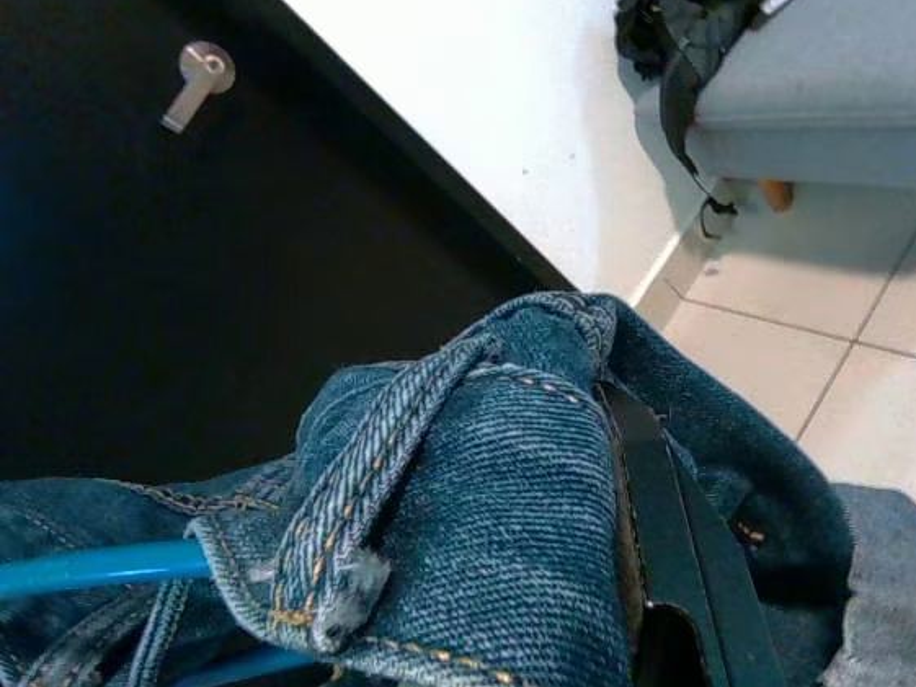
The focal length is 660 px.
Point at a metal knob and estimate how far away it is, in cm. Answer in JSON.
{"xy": [196, 77], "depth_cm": 83.3}
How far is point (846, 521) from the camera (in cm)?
11.1
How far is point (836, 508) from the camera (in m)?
0.11
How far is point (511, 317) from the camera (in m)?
0.10
